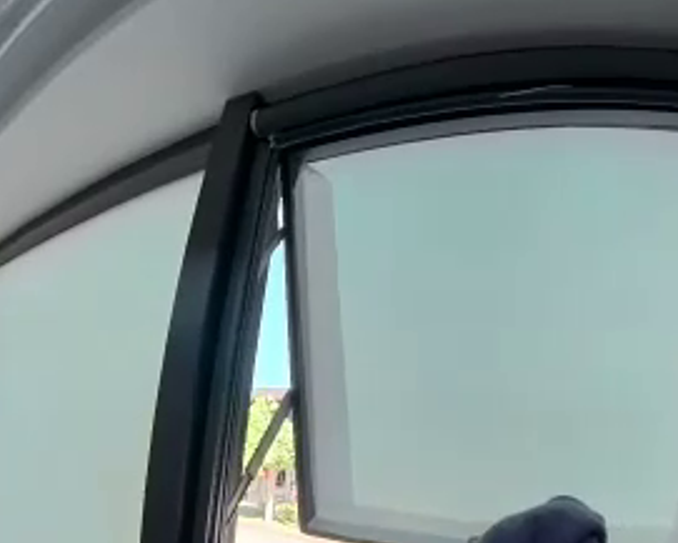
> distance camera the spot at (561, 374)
0.559 meters
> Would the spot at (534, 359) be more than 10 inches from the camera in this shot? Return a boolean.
true
